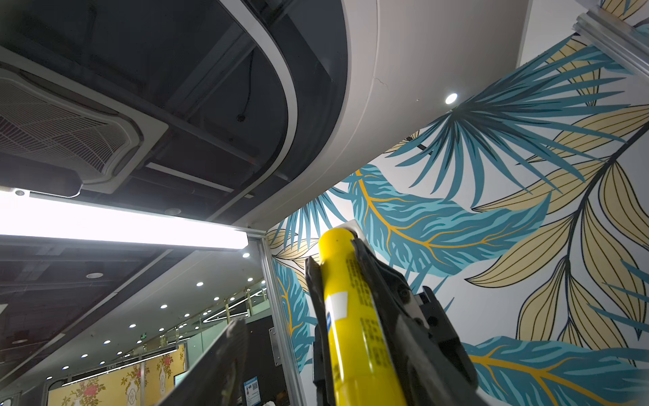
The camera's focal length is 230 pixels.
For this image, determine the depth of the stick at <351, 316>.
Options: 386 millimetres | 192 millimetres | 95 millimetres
95 millimetres
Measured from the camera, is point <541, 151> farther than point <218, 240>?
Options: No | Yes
No
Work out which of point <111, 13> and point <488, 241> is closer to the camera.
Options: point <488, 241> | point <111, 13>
point <488, 241>
